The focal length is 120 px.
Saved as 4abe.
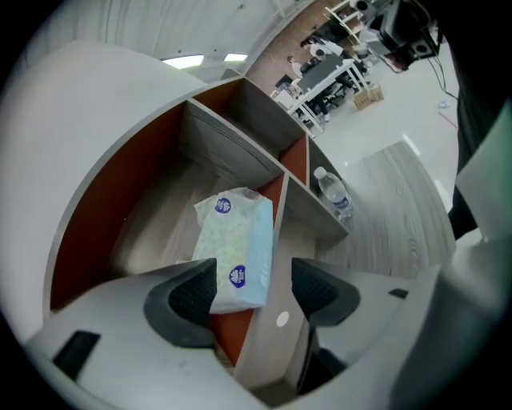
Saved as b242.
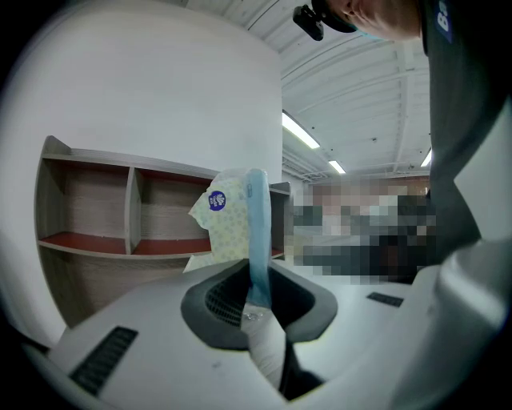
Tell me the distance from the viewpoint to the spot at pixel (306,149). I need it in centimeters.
290.5 cm
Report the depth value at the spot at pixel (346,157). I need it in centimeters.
296.4 cm
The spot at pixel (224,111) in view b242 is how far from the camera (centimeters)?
46.7 cm
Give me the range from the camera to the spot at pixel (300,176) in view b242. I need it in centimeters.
414.6 cm
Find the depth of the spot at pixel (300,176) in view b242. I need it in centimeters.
427.7 cm
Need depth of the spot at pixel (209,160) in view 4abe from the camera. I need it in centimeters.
23.6 cm
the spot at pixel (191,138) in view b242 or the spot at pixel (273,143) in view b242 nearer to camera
the spot at pixel (191,138) in view b242
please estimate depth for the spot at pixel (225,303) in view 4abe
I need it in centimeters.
9.7 cm
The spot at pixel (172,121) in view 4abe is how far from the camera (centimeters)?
14.0 cm
